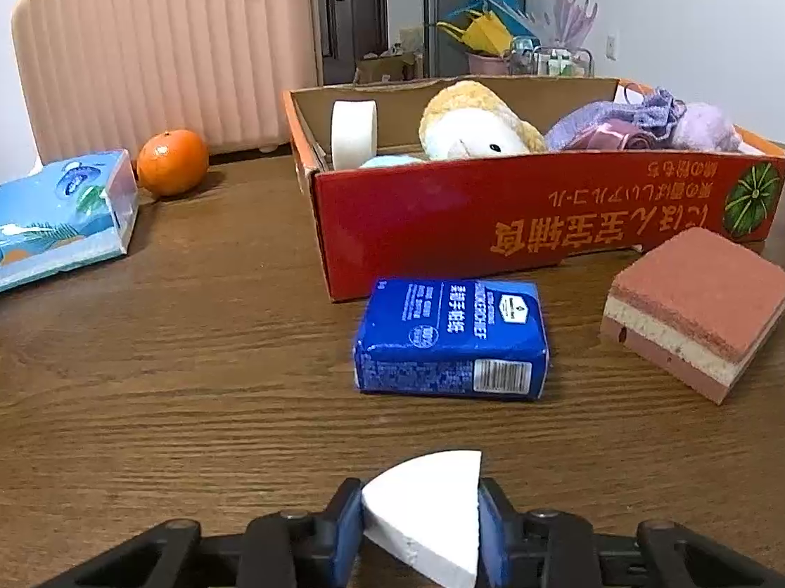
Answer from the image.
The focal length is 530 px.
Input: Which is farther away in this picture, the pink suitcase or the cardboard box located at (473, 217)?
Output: The pink suitcase is deeper.
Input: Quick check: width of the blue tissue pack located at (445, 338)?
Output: Around 7 cm, I'd say.
